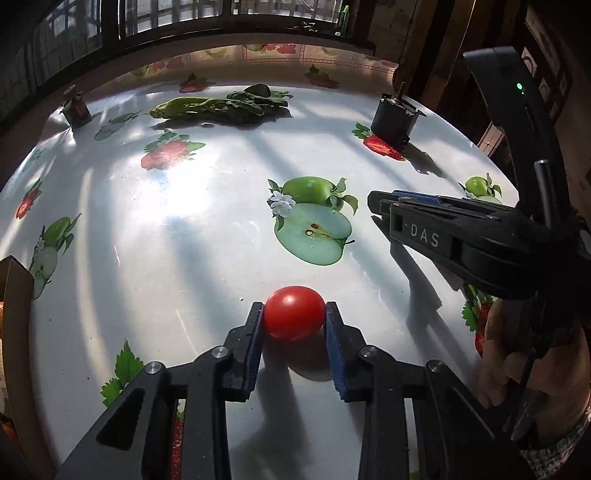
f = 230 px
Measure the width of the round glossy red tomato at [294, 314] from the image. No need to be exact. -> 3 centimetres.
